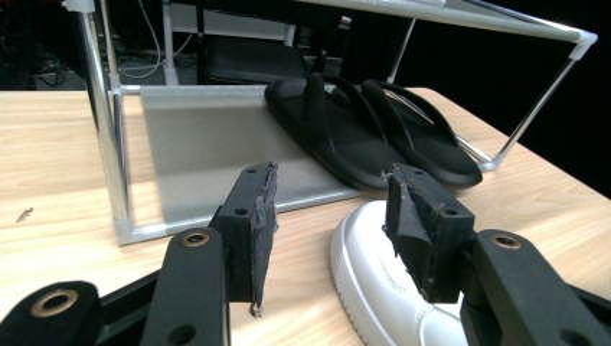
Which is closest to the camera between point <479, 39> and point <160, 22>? Point <479, 39>.
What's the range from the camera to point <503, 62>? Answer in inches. 38.5 inches.
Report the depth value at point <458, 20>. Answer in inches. 10.0 inches.
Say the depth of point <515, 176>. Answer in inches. 17.9 inches.
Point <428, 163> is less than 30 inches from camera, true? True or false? True.
